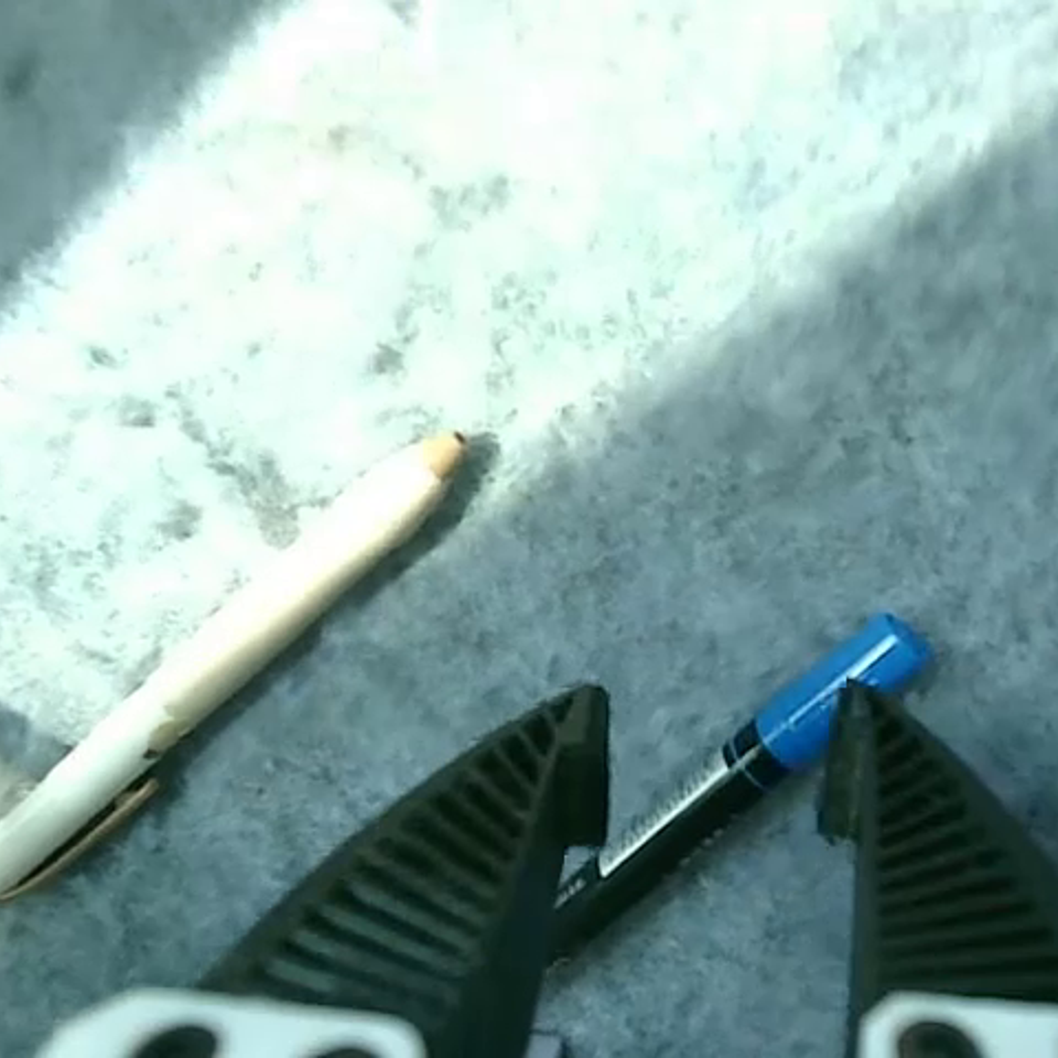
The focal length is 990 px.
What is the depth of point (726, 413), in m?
0.142
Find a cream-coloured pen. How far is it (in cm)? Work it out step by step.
Location: (236, 644)
Edge pixels: (176, 646), (229, 700)
Apparent size = sqrt((229 - 176)^2 + (700 - 646)^2) = 76 px
Actual size ≈ 1.2 cm
Distance = focal length * actual size / apparent size = 990 * 1.2 / 76 = 15.6 cm
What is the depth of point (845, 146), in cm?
13.0
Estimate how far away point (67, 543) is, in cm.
16.9
